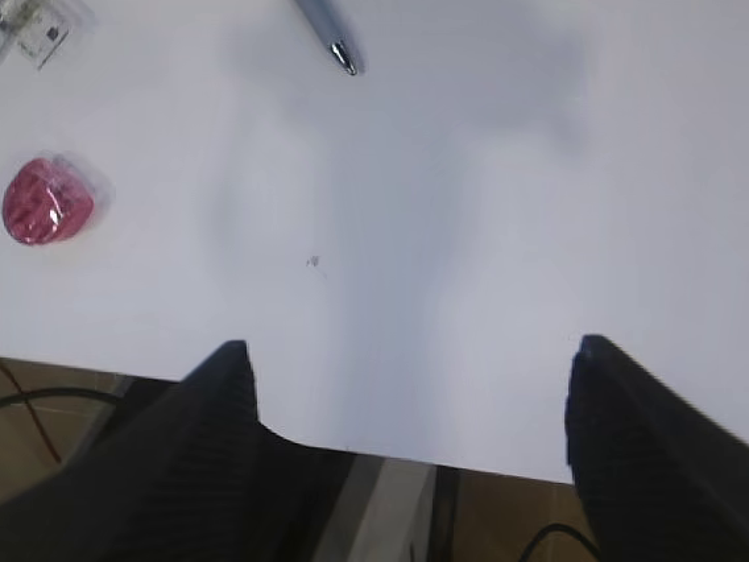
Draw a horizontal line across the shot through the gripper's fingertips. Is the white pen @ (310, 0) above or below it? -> Above.
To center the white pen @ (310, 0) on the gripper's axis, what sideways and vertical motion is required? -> 42 millimeters to the left, then 40 millimeters up.
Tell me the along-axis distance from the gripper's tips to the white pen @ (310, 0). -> ~226 millimeters.
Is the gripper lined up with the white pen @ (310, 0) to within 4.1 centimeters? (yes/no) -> No.
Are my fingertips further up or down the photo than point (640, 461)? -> Up.
